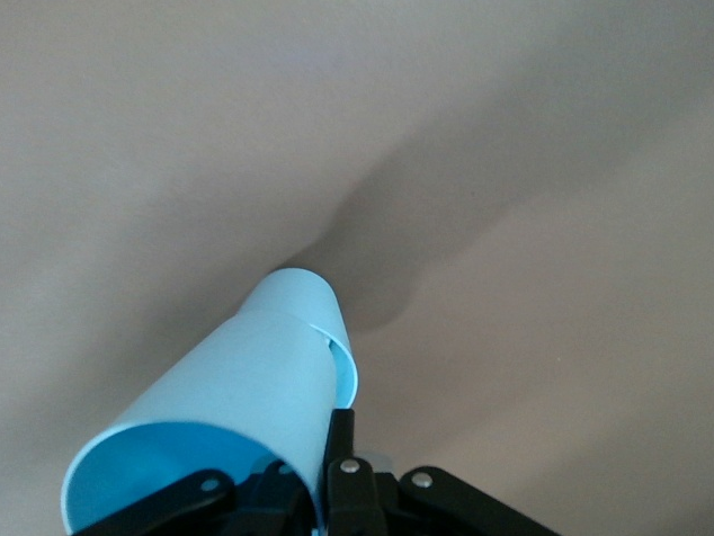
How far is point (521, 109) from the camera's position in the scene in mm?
247

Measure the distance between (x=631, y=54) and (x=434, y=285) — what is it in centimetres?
17.1

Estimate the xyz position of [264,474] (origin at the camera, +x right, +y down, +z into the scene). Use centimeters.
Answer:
(-2.5, 5.5, 11.5)

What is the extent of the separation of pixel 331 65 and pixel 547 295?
0.204 meters

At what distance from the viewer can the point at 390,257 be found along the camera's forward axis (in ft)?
0.921

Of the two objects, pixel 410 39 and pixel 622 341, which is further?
pixel 622 341

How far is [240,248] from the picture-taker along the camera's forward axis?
0.270m

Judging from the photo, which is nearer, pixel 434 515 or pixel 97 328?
pixel 434 515

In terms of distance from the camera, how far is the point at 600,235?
0.282 meters

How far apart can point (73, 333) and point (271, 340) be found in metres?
0.206

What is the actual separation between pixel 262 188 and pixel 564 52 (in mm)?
184

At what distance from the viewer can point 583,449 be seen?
363 mm

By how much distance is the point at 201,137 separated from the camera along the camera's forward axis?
9.60 inches

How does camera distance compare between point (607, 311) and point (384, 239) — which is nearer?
point (384, 239)

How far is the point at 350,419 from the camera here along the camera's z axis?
15.1 cm

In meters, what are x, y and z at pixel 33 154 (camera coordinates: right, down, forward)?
(-0.179, -0.063, 0.240)

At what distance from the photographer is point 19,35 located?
21.7 cm

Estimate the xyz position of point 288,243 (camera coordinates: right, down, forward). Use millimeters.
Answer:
(-42, -15, 272)

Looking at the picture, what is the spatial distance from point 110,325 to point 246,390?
210mm

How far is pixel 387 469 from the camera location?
1.163ft

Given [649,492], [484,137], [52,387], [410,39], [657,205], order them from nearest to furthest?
[410,39] < [484,137] < [657,205] < [52,387] < [649,492]

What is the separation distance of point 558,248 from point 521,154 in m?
0.069

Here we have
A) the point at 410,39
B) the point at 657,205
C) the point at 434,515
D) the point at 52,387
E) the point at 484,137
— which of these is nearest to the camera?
the point at 434,515
